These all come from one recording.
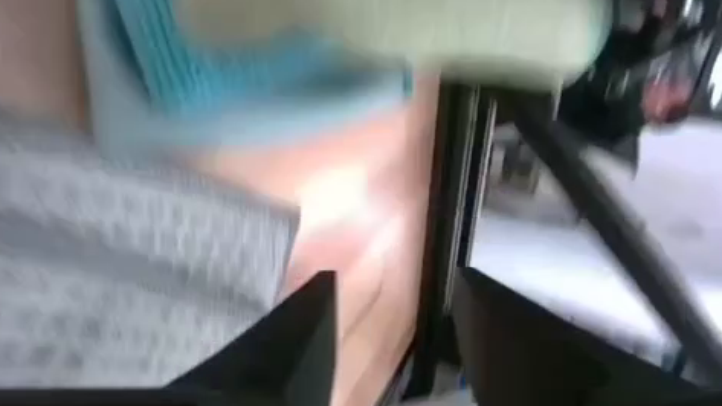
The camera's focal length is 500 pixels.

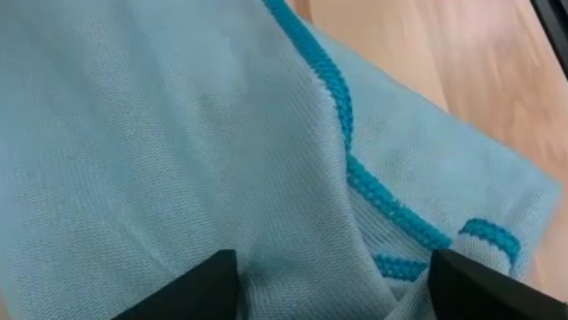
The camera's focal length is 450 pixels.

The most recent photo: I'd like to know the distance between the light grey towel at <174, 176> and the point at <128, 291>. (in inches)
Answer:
roughly 1.2 inches
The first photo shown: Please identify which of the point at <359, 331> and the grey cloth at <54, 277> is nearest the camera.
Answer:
The grey cloth at <54, 277>, by the look of it.
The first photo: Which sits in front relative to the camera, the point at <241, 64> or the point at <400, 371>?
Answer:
the point at <241, 64>
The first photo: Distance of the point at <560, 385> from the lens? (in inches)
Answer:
Approximately 2.4 inches.
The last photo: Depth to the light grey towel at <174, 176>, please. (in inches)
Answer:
Close to 4.7 inches.
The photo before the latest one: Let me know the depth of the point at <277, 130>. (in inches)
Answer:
It's roughly 4.7 inches from the lens.
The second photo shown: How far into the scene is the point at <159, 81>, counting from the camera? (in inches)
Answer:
Looks like 5.2 inches.
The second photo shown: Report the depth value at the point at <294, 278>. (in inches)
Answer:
Maybe 4.2 inches.
